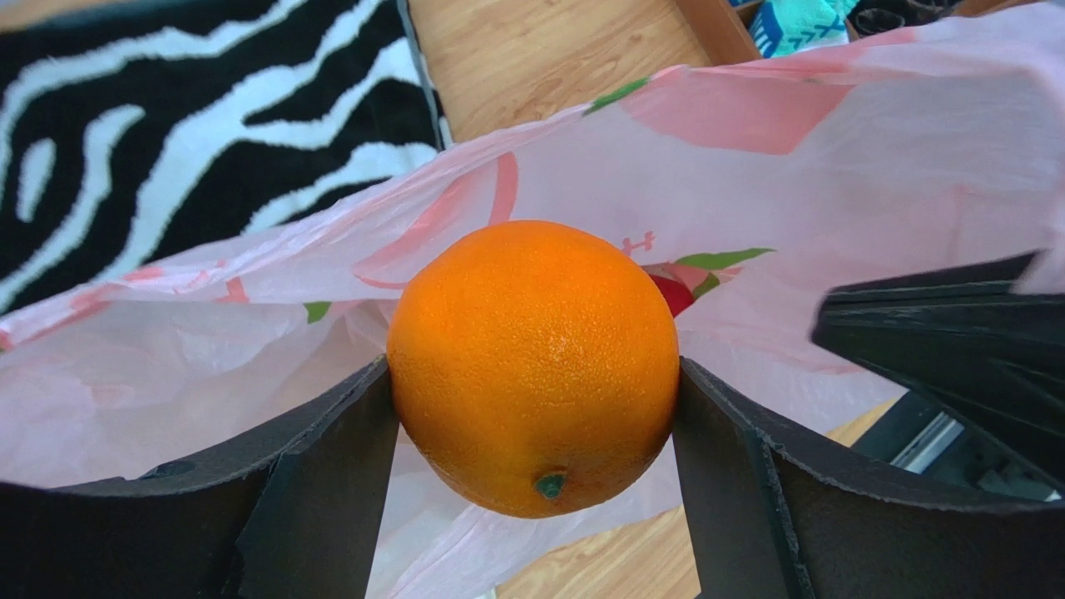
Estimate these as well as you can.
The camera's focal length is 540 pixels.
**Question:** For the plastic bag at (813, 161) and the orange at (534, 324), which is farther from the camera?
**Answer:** The plastic bag.

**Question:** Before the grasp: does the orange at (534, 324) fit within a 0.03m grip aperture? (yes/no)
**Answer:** No.

